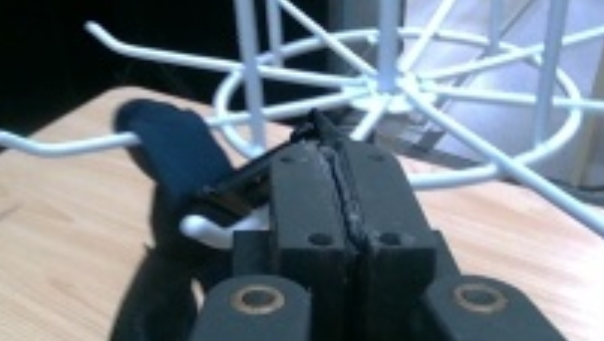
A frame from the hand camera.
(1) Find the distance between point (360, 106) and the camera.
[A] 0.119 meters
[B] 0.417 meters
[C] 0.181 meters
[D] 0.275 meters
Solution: C
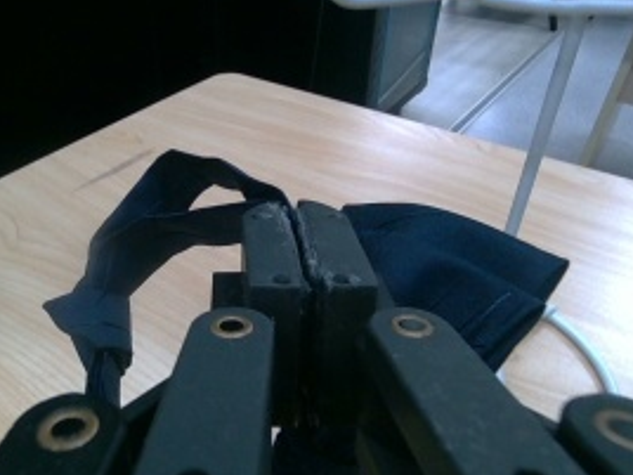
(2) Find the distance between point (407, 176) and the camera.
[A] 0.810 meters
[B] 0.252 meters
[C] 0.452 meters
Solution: C
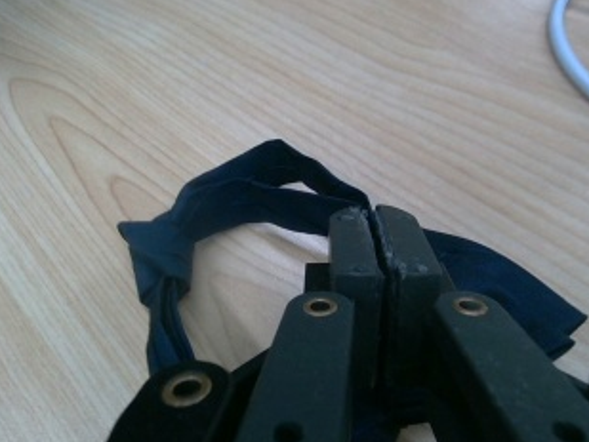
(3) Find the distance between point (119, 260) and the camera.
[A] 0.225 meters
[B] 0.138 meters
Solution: B
